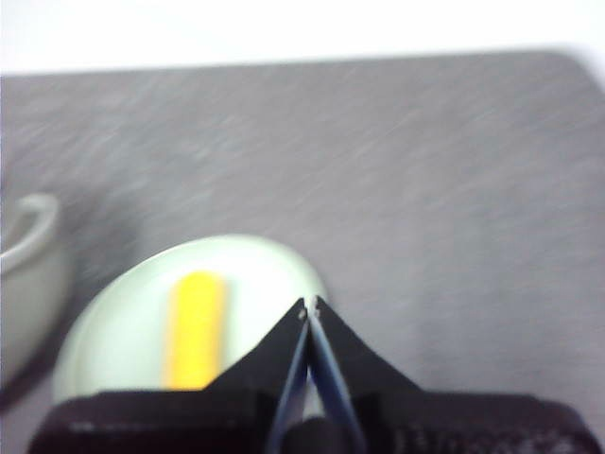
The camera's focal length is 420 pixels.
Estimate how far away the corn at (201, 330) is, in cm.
32.8
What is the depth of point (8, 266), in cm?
27.7
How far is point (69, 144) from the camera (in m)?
0.605
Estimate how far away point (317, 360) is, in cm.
10.7
